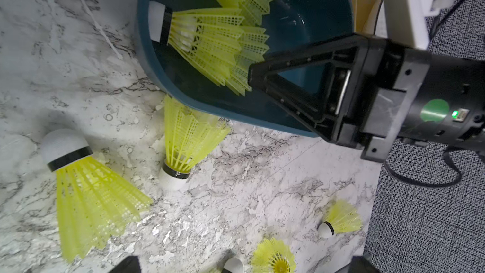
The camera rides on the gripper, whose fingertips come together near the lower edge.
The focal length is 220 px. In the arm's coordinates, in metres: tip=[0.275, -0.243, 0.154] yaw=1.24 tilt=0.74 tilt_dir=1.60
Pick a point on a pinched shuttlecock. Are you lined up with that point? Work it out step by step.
Pinched shuttlecock: pixel (273, 265)
Going straight down, the gripper lands at: (141, 174)
Gap right in the picture ~ 0.164 m
Gap up in the picture ~ -0.169 m
Picture right, in the arm's axes = (cos(yaw), sin(yaw)) = (cos(1.24), sin(1.24)) = (0.325, 0.946)
Picture up, in the arm's axes = (-sin(yaw), cos(yaw)) = (-0.946, 0.325)
Move = gap right * picture right + gap up * picture up = 0.164 * (0.325, 0.946) + (-0.169) * (-0.946, 0.325) = (0.213, 0.100) m
New position = tip + move = (0.275, -0.243) + (0.213, 0.100) = (0.488, -0.143) m
Distance to move = sqrt(0.213**2 + 0.100**2) = 0.235 m
Lined up (within 0.02 m)? 0.235 >= 0.02, so no
